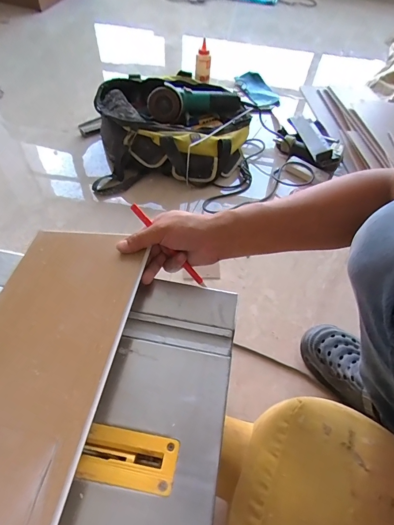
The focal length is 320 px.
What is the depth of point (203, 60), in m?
1.093
